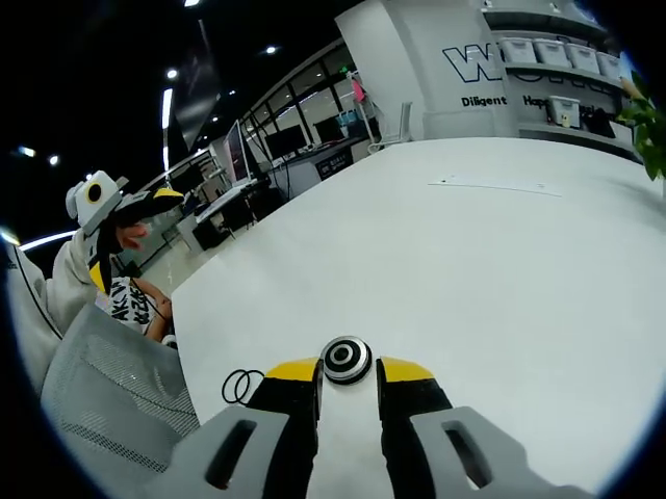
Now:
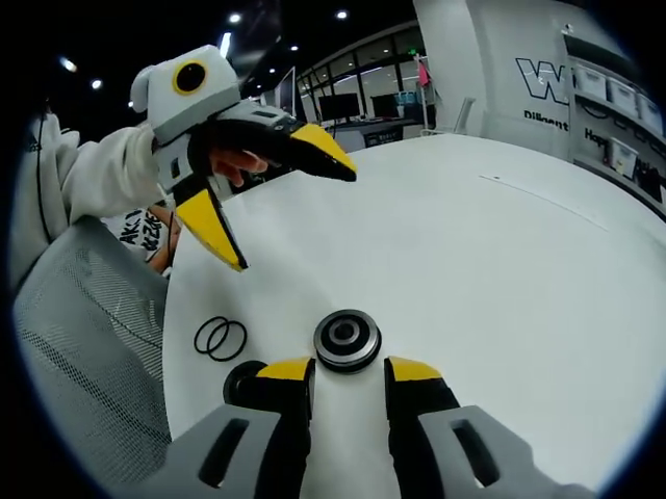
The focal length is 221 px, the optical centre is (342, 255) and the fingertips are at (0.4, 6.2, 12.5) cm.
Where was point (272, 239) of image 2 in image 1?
[255, 285]
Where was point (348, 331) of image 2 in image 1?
[344, 353]
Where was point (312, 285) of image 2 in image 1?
[302, 319]
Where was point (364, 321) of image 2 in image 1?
[356, 343]
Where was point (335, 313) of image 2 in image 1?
[333, 341]
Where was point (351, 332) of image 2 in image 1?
[346, 353]
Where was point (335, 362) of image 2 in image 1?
[337, 378]
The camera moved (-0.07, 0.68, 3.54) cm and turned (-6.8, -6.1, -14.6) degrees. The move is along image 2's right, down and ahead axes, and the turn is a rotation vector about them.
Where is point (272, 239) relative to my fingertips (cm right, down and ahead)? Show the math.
In image 1: (255, 285)
Lens distortion: too large to triangulate
Depth ≈ 29.0 cm
Right of the camera ≈ -9.6 cm
Down from the camera ≈ -2.2 cm
Offset = (right, down, depth) - fingertips = (-9.6, -2.2, 29.0) - (0.4, 6.2, 12.5) = (-10.0, -8.4, 16.5) cm
Between the fingers? no
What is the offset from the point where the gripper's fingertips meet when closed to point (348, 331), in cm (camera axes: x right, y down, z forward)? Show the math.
In image 1: (344, 353)
Lens distortion: too large to triangulate
Depth ≈ 13.3 cm
Right of the camera = (x - centre x) × depth / focal length = (348 - 342) × 13.3 / 221 = 0.4 cm
Down from the camera = (y - centre y) × depth / focal length = (331 - 255) × 13.3 / 221 = 4.6 cm
Offset = (right, down, depth) - fingertips = (0.4, 4.6, 13.3) - (0.4, 6.2, 12.5) = (0.0, -1.6, 0.8) cm
Between the fingers? maybe
